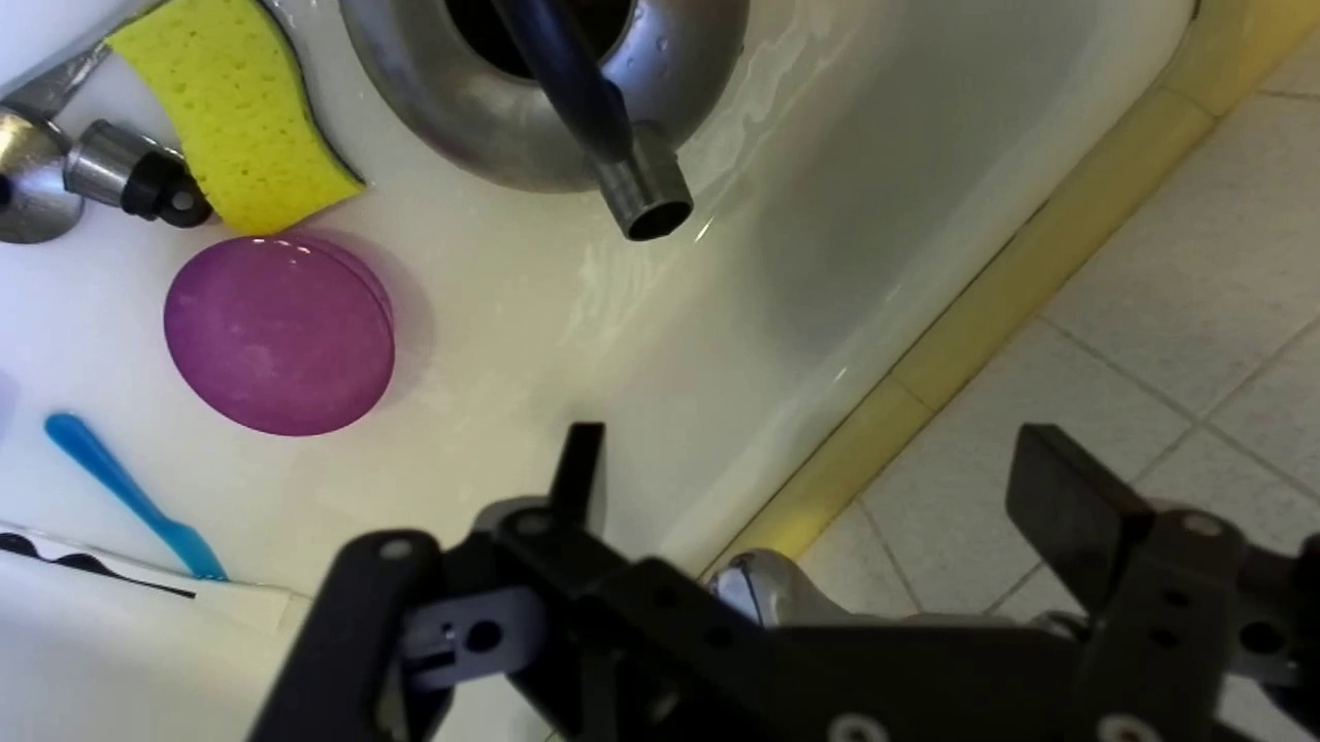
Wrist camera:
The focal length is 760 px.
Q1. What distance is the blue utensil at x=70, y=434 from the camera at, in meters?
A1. 0.472 meters.

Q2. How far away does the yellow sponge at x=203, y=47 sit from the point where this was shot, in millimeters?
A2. 376 millimeters.

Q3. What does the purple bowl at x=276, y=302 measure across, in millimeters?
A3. 119 millimeters.

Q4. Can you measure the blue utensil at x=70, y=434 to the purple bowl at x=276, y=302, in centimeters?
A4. 19.0 centimeters.

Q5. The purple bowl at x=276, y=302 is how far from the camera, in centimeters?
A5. 40.7 centimeters.

